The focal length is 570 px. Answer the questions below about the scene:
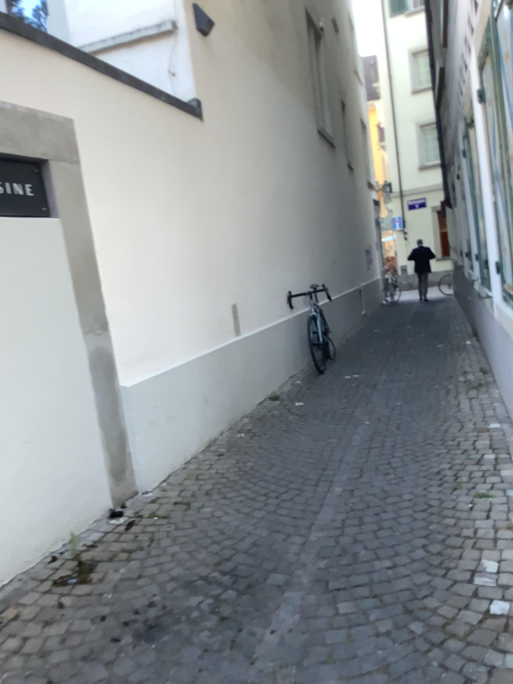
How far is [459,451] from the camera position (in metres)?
3.35

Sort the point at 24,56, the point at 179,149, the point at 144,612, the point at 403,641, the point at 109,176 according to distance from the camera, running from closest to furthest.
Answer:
the point at 403,641 < the point at 144,612 < the point at 24,56 < the point at 109,176 < the point at 179,149

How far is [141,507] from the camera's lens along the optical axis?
3088 millimetres

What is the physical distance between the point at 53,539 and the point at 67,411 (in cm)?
61

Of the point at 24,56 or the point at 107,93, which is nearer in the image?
the point at 24,56

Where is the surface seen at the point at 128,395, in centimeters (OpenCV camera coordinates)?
(-74, 36, 330)

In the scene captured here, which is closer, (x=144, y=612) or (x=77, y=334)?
(x=144, y=612)

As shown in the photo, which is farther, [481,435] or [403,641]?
[481,435]

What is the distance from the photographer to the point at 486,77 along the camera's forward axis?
3121mm

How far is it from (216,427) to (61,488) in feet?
5.81

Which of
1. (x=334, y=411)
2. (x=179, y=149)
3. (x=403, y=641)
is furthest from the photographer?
(x=334, y=411)

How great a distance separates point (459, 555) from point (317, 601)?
1.94 ft

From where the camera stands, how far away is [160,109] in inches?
159

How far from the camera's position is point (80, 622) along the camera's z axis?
2104mm

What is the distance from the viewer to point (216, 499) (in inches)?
123

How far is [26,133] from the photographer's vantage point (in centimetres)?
273

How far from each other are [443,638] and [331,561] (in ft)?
2.13

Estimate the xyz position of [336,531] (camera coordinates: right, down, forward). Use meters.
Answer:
(0.38, 0.92, 2.63)

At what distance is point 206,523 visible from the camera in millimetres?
2836

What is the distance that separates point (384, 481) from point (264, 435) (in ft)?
4.30

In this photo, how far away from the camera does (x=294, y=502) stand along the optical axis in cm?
303

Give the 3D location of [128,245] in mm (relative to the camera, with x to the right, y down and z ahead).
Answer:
(-779, -544, 3469)

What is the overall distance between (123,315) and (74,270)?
0.47m
